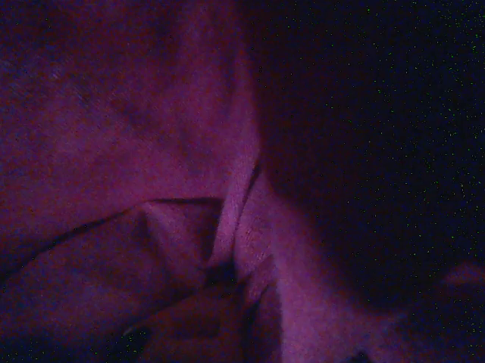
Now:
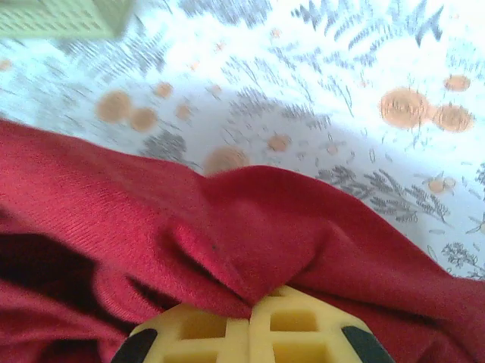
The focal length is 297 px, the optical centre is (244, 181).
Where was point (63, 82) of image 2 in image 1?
out of view
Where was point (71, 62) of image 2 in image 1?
out of view
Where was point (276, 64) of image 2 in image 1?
out of view
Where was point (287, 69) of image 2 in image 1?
out of view
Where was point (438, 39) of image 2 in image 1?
out of view
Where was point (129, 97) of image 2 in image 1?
out of view
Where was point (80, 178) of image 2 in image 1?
moved
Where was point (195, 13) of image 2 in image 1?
out of view
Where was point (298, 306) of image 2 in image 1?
moved
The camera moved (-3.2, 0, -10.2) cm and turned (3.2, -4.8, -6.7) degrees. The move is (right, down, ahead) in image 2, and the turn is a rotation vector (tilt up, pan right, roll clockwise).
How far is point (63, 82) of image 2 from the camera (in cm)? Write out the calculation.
Match in image 1: out of view, so can't triangulate
Estimated depth ≈ 33.8 cm
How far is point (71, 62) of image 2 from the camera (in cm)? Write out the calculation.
Match in image 1: out of view, so can't triangulate
Estimated depth ≈ 34.7 cm
